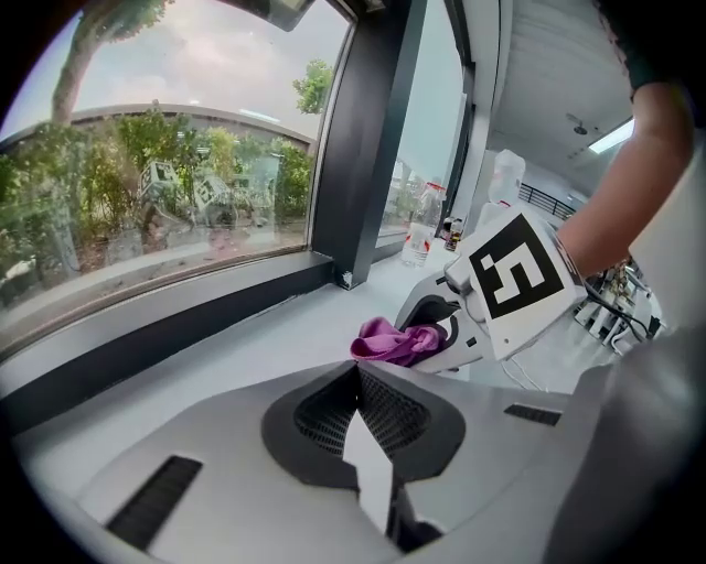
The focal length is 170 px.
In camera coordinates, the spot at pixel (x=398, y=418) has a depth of 0.066 metres.
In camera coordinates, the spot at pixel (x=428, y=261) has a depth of 0.670 metres.
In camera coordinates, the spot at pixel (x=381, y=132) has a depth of 0.205 metres.
